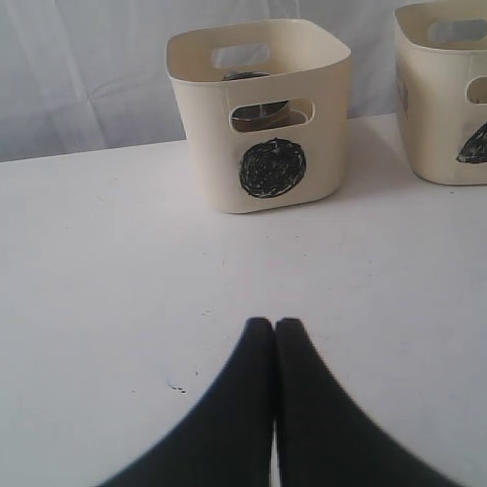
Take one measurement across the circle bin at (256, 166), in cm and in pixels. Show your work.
Real span: about 15.7 cm
Opposite edges: (184, 126), (346, 104)
Apparent span = sqrt((346 - 184)^2 + (126 - 104)^2) = 163 px
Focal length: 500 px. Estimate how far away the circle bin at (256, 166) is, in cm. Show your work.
Distance from the camera = focal length * real span / apparent span = 500 * 15.7 / 163 = 48.2 cm
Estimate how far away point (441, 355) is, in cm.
34.0
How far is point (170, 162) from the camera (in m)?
0.66
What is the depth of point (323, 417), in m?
0.08
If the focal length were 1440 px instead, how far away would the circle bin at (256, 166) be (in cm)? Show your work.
Distance from the camera = focal length * real span / apparent span = 1440 * 15.7 / 163 = 138.7 cm
